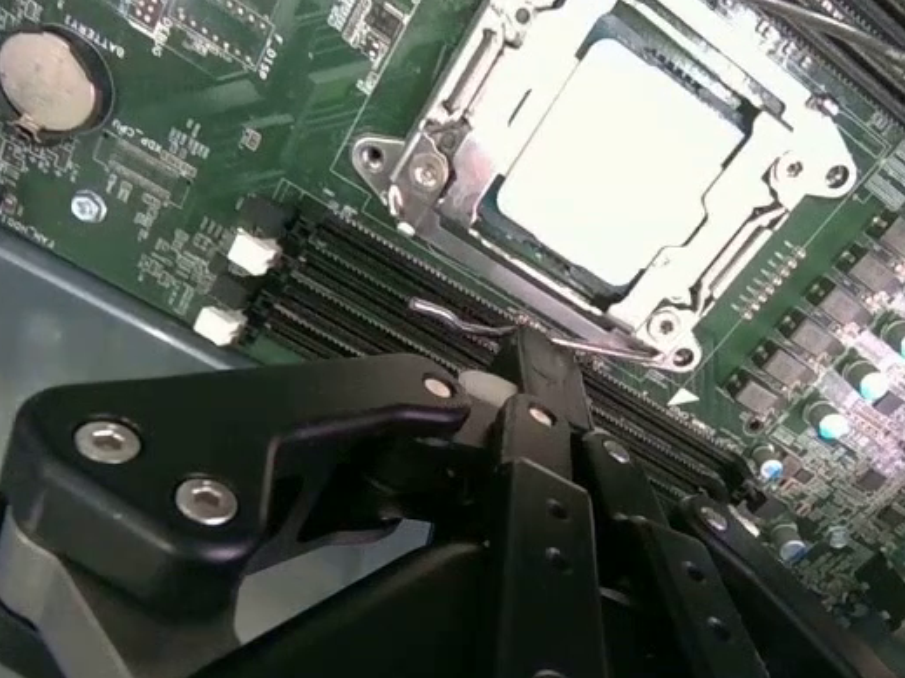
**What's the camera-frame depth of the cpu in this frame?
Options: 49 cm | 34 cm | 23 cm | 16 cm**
16 cm

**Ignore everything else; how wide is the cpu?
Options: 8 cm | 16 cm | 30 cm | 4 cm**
4 cm

